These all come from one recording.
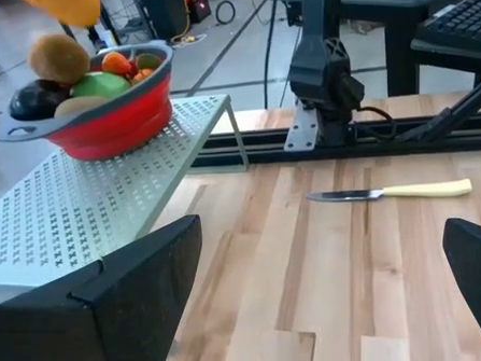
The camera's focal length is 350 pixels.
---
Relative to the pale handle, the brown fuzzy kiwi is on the left in the image.
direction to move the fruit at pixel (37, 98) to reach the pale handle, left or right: right
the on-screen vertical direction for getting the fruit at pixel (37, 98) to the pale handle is down
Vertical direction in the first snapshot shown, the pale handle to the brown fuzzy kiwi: up.
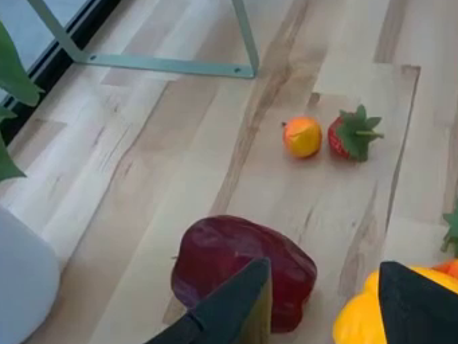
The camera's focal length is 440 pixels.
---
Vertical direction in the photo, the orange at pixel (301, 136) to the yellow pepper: down.
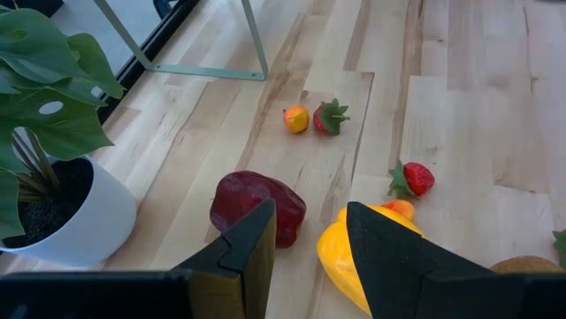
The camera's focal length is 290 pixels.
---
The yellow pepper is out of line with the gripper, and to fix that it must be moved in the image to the left.
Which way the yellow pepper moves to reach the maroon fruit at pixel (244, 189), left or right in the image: left.
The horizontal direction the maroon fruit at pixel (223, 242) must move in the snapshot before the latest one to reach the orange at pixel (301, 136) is right.
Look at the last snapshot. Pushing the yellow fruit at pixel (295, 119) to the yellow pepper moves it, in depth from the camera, closer
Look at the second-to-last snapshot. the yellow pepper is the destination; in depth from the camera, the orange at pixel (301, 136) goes closer
